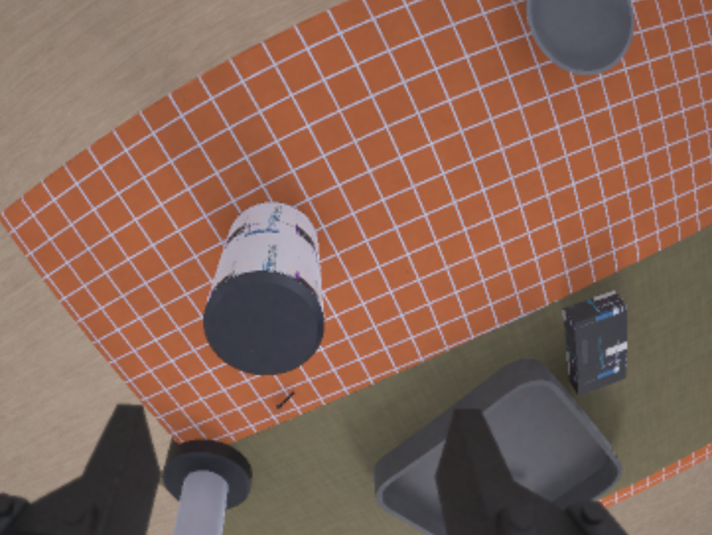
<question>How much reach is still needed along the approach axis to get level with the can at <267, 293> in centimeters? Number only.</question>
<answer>15.0</answer>
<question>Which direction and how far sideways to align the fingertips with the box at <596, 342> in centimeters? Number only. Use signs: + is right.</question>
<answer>25.4</answer>
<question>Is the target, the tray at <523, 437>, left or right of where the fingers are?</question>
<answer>right</answer>
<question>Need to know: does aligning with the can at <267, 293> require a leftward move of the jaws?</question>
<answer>Yes</answer>
